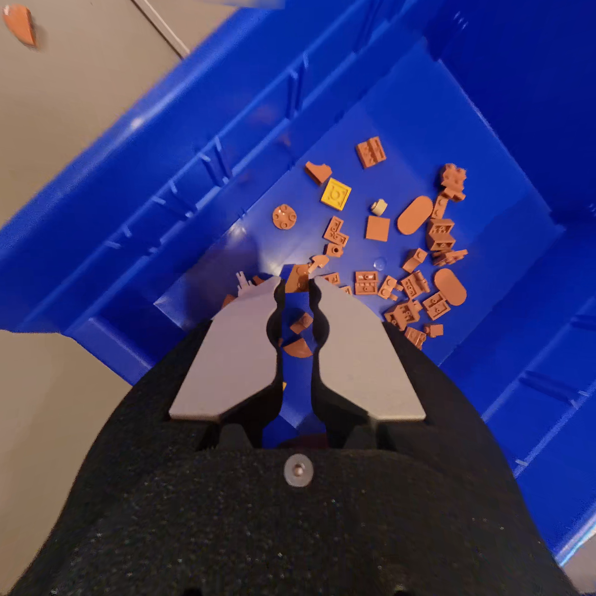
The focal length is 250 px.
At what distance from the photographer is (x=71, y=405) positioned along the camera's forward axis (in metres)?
0.17

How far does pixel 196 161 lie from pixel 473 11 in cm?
19.0

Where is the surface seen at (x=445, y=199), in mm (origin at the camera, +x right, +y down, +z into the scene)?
(105, -70, 179)

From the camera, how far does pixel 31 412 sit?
16.2 cm

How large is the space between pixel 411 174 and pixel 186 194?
6.07 inches

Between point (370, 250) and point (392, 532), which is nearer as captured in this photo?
point (392, 532)

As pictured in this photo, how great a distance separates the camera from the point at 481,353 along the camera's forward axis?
0.18 meters

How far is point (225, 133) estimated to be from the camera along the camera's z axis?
92 mm

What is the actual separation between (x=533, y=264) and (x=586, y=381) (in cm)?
10.4

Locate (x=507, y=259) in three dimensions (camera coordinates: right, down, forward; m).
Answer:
(0.161, -0.029, 0.193)

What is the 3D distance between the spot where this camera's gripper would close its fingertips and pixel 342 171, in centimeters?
8.8

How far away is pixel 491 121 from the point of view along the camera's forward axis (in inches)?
7.10

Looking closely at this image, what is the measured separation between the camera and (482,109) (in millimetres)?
179

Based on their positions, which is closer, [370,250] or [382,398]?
[382,398]

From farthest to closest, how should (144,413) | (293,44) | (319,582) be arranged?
(293,44), (144,413), (319,582)

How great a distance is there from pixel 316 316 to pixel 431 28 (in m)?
0.21

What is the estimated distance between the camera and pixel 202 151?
90 millimetres

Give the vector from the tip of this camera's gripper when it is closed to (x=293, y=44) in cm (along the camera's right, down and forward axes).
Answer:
(-0.1, -7.7, -5.9)

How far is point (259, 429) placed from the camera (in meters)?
0.07

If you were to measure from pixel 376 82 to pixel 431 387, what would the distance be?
0.646 feet

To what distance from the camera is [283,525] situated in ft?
0.14

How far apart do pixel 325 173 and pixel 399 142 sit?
0.06 m

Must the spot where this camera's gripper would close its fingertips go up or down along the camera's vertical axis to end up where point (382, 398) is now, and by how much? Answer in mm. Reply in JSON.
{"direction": "down", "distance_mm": 37}

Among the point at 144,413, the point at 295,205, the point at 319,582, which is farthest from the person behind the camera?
the point at 295,205

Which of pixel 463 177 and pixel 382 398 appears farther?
pixel 463 177

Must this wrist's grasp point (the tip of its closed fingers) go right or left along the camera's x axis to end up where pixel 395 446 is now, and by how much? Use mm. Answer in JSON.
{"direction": "right", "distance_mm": 23}

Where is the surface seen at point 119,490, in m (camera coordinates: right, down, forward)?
(-0.035, 0.038, 0.050)
